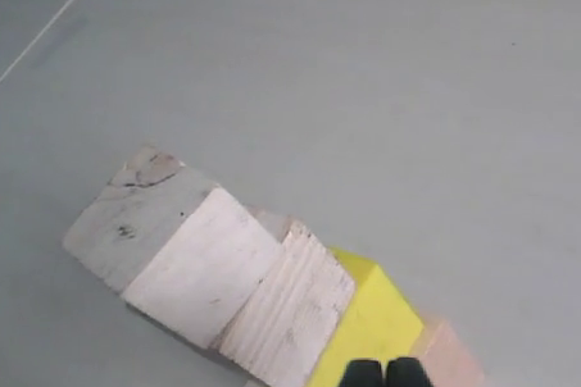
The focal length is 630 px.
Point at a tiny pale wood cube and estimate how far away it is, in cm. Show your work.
Pixel: (166, 236)
Edges: (103, 191), (248, 299)
Span in pixels = √((248 - 103)² + (299 - 191)²) = 181 px
True span ≈ 5.5 cm
Distance from the camera = focal length · true span / span in pixels = 630 · 5.5 / 181 = 19.1 cm
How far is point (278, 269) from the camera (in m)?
0.211
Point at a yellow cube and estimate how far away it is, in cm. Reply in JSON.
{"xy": [380, 328], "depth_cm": 26.0}
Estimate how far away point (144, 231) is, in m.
0.179
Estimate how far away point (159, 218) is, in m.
0.180
